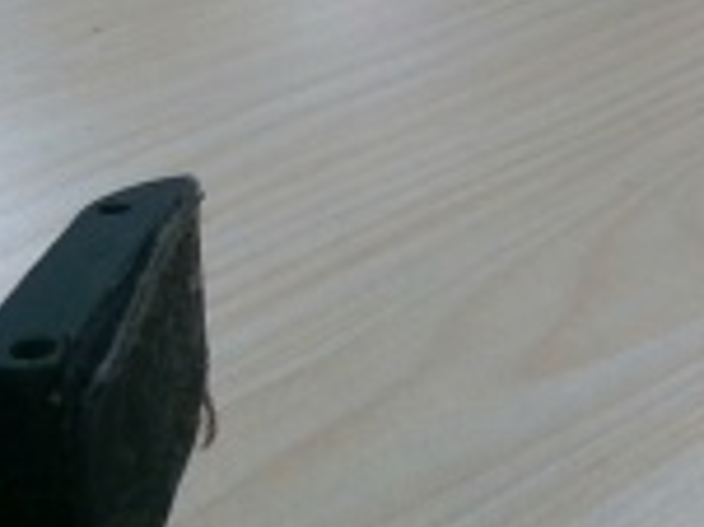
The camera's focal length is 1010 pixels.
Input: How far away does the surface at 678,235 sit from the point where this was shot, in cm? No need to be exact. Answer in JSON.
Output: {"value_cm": 23}
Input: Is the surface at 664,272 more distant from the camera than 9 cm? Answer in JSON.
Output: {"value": true}
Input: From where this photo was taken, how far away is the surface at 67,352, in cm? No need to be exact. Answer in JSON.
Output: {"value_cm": 7}
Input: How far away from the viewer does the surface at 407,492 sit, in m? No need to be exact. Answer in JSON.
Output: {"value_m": 0.18}
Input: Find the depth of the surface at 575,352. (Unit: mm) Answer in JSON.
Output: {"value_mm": 200}
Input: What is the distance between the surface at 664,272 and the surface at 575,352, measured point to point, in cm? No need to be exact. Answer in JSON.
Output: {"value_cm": 3}
